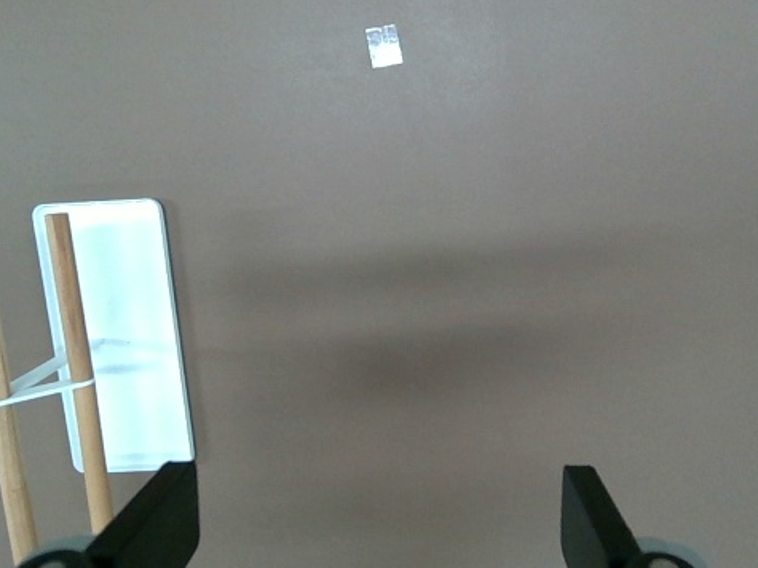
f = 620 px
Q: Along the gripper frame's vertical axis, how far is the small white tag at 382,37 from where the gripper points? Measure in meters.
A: up 0.19 meters
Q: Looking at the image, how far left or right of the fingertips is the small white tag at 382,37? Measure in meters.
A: left 0.02 meters
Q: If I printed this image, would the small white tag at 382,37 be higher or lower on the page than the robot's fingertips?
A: higher
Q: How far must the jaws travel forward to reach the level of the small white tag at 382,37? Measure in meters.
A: 0.34 meters
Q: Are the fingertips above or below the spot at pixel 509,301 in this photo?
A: below
